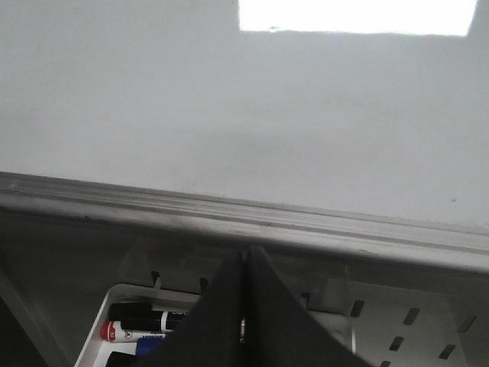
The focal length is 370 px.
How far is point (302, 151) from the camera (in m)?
0.203
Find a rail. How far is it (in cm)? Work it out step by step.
Position in the image: (244, 221)
Edge pixels: (242, 237), (247, 201)
Size in the image = sqrt((247 - 242)^2 + (237 - 201)^2) = 36 px
Real size ≈ 2.0 cm
Depth = focal length * real size / size in the image = 370 * 2.0 / 36 = 20.6 cm
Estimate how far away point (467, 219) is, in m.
0.192
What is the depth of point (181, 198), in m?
0.207
